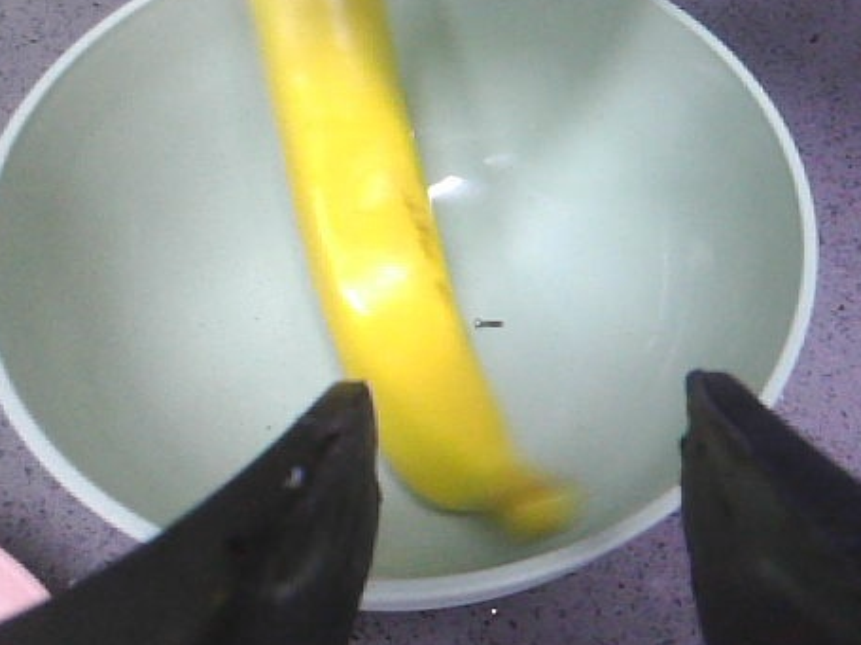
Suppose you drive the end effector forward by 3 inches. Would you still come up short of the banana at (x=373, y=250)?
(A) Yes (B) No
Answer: (A)
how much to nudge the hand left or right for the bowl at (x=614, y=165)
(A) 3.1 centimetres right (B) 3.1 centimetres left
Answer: (A)
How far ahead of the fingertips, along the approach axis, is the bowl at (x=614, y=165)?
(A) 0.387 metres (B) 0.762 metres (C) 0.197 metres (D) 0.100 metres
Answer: (C)
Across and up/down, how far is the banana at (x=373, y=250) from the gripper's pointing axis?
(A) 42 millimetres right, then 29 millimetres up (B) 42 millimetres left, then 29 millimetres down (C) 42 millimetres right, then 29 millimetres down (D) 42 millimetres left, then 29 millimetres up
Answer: (B)
